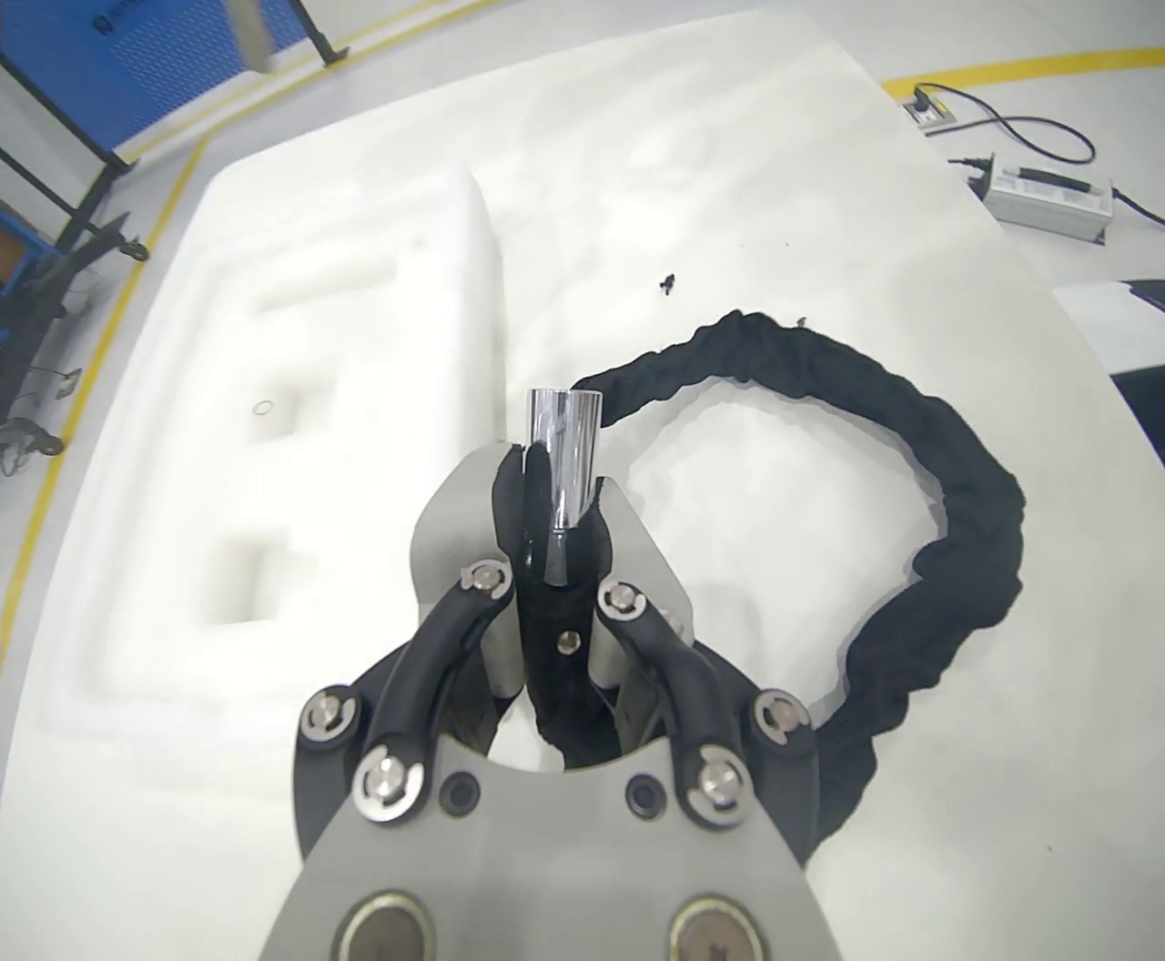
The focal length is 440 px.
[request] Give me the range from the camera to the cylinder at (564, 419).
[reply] About 4.2 inches.
